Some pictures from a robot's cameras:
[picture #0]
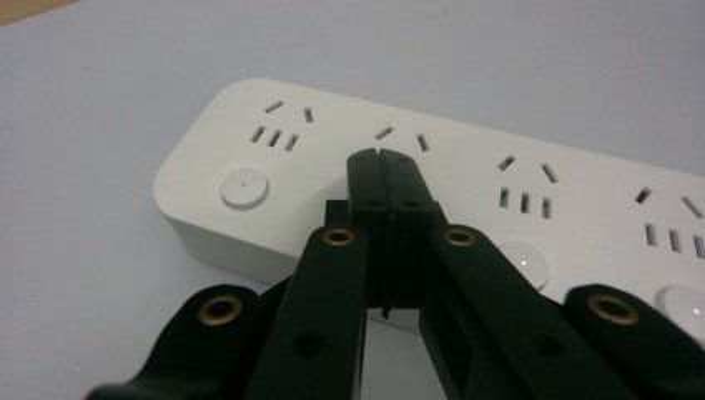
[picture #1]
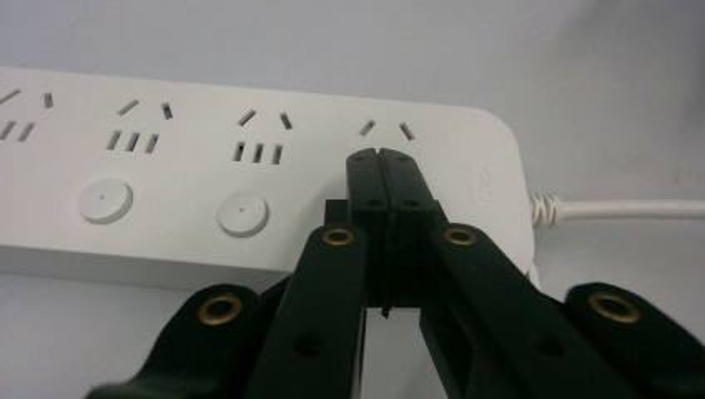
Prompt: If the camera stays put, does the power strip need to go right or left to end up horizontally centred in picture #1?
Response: Right.

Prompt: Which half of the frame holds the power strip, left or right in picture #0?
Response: Right.

